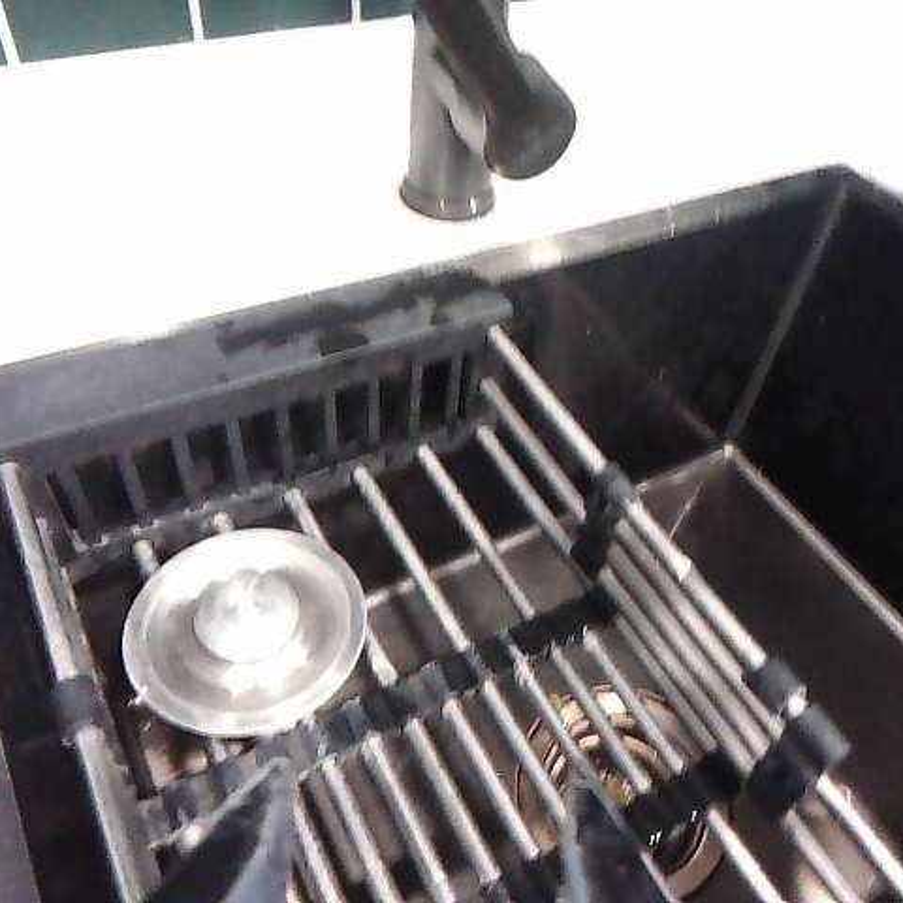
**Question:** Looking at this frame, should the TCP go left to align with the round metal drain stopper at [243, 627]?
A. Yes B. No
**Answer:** A

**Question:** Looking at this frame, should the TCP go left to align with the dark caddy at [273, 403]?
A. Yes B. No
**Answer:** A

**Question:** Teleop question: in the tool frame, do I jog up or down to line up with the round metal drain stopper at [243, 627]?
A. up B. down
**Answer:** B

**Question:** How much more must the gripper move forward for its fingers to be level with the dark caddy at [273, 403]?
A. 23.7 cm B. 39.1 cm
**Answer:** A

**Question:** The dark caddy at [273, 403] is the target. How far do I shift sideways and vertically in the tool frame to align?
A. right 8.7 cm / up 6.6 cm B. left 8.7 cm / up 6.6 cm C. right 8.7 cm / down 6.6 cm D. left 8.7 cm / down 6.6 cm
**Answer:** D

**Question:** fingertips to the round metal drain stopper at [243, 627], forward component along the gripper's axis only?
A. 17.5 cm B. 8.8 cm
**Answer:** A

